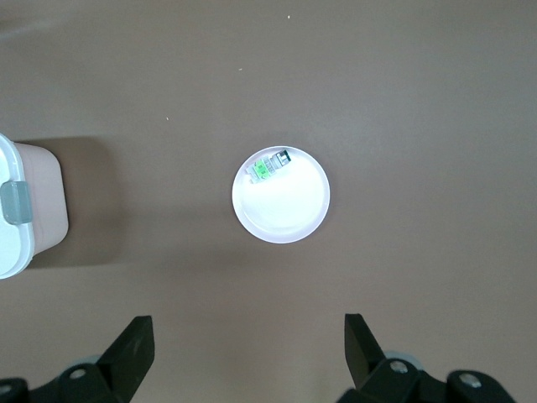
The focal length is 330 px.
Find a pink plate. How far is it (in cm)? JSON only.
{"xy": [281, 194], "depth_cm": 62.9}
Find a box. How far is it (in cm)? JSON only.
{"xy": [25, 210], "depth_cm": 49.5}
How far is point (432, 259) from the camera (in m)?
0.64
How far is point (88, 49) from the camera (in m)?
0.61
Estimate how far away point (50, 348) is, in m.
0.68
